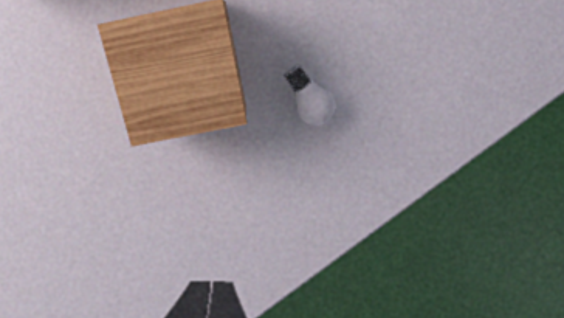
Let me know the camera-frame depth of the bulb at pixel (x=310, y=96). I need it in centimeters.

The camera is 29 centimeters from the bulb at pixel (x=310, y=96).

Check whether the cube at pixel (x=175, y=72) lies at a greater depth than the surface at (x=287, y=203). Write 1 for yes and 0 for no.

0

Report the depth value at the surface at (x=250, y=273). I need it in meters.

Estimated at 0.33 meters.

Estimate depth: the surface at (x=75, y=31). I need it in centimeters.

Its depth is about 29 centimeters.

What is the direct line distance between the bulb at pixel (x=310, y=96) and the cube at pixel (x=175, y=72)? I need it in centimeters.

8 centimeters or so.

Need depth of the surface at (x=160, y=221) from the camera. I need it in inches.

Close to 13 inches.

